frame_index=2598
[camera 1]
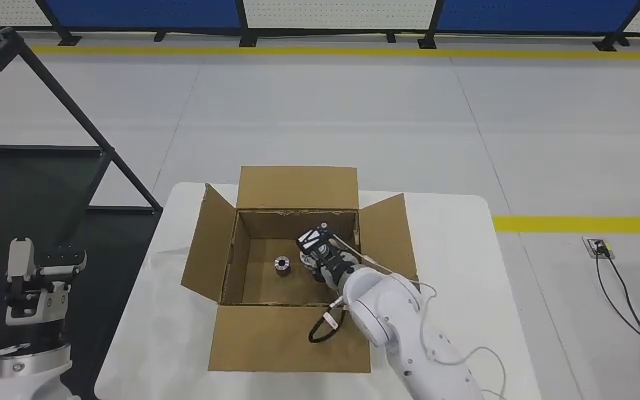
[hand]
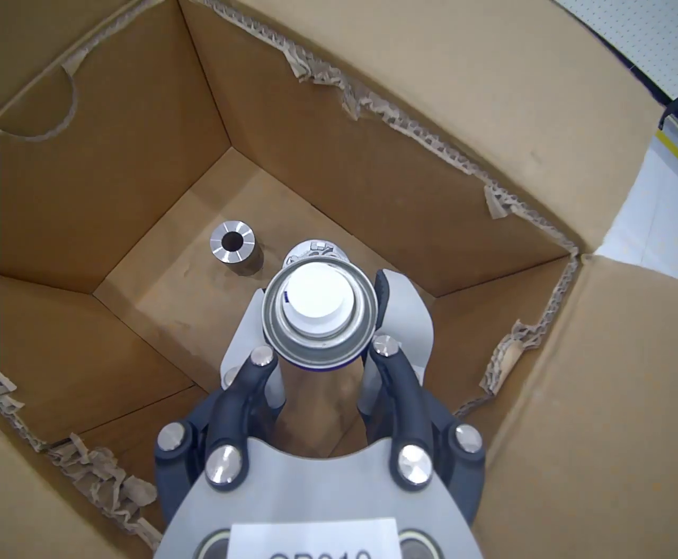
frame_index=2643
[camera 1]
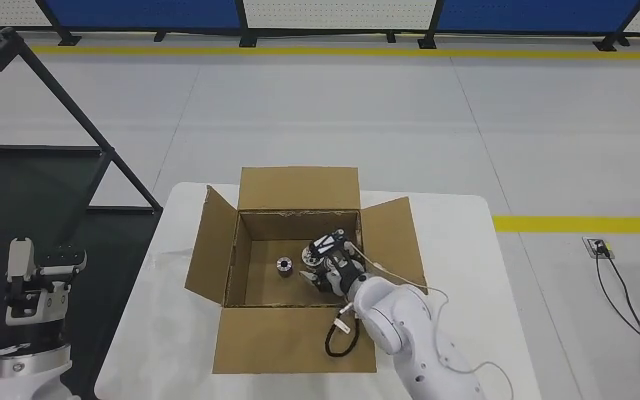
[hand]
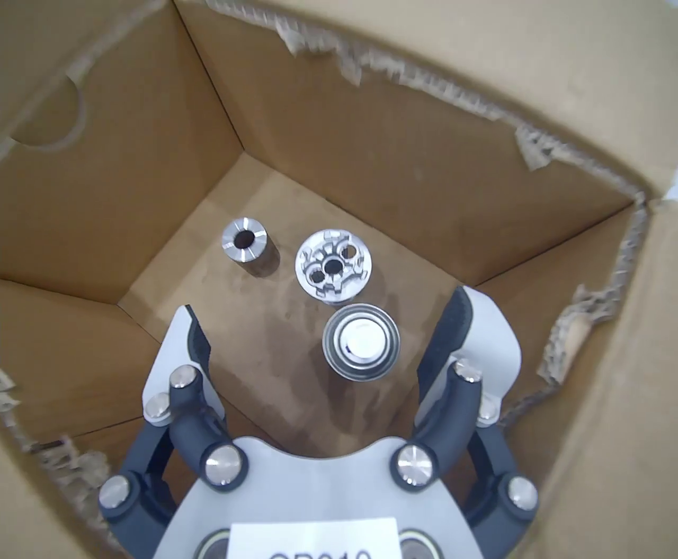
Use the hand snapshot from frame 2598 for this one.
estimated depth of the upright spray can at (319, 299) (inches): 3.5
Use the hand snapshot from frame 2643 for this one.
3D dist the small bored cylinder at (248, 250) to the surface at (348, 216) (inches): 4.3
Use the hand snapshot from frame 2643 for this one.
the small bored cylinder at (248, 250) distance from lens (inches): 8.2
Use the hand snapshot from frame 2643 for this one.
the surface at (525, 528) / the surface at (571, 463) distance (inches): 1.2
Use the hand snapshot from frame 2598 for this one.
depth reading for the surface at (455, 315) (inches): 8.3
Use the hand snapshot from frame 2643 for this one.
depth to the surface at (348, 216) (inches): 10.5
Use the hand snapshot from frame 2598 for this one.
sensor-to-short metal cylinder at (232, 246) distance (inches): 8.7
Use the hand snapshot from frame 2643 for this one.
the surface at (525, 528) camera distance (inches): 2.2
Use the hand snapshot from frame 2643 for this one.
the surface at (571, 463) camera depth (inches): 2.8
